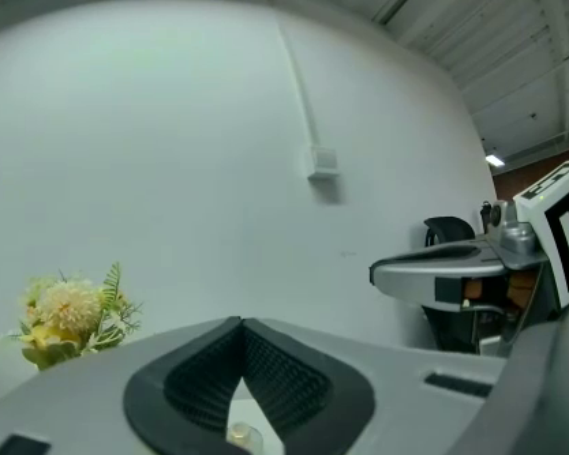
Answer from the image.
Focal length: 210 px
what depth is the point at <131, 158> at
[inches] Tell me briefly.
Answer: 14.0 in, roughly.
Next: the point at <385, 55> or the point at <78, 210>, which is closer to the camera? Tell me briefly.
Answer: Should be the point at <78, 210>.
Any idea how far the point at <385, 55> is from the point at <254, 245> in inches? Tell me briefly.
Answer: Just about 45.6 in.
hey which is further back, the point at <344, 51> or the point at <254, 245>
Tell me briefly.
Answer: Probably the point at <344, 51>.
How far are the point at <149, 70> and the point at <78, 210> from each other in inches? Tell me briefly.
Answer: Roughly 15.9 in.
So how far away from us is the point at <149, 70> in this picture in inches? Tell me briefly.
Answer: About 14.9 in from the camera.
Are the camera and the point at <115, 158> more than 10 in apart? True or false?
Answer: true
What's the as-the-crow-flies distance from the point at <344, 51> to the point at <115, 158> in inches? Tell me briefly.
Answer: roughly 36.7 in
